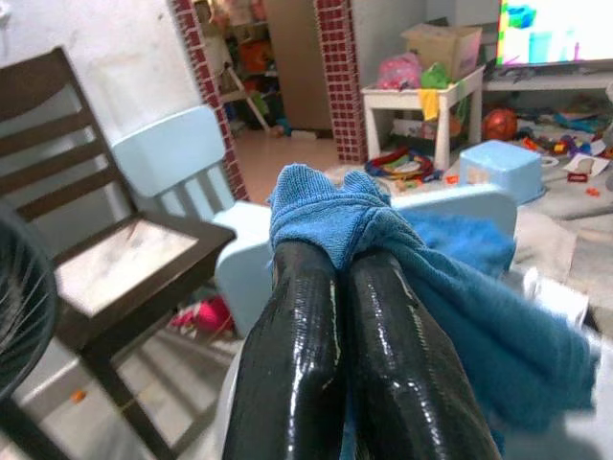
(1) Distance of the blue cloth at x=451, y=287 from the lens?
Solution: approx. 10 centimeters
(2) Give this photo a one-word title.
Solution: Playroom
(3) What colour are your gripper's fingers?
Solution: Shiny black.
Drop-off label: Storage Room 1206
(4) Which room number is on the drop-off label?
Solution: Room 1206.
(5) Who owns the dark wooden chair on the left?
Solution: I can't tell from the photo.
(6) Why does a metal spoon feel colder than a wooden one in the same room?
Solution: Metal conducts heat away from your hand faster than wood does.
